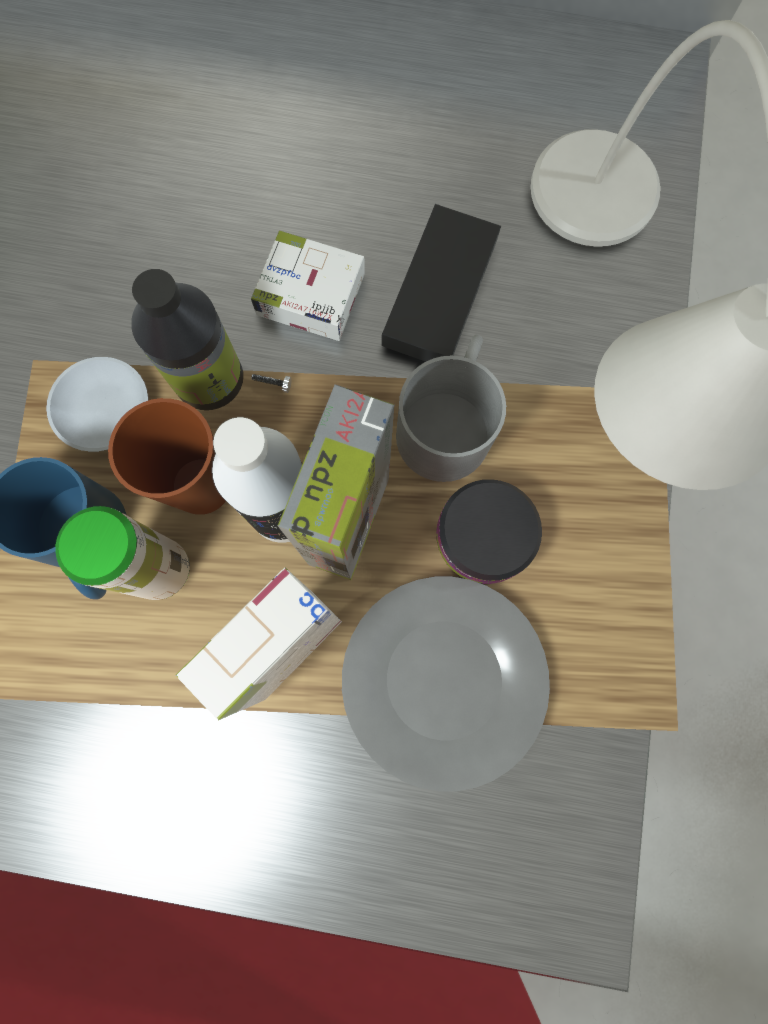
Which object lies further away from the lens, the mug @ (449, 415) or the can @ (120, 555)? The mug
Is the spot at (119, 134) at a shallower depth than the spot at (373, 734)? No
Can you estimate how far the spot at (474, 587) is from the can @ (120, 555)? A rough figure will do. About 0.28 m
